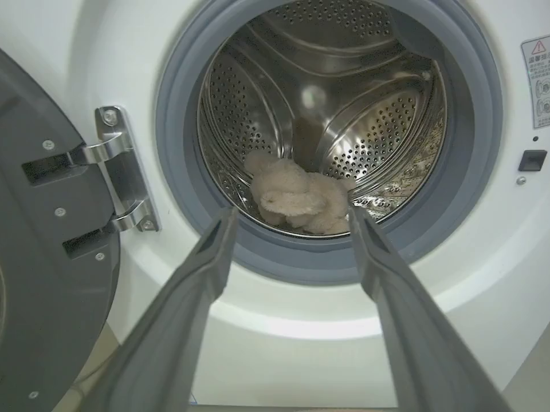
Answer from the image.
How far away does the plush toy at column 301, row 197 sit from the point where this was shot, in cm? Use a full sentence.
The distance between the lens and the plush toy at column 301, row 197 is 47.1 centimeters.
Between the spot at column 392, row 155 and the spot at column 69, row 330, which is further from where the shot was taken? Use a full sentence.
Looking at the spot at column 69, row 330 and the spot at column 392, row 155, the one further back is the spot at column 392, row 155.
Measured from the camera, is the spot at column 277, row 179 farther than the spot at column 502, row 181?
yes
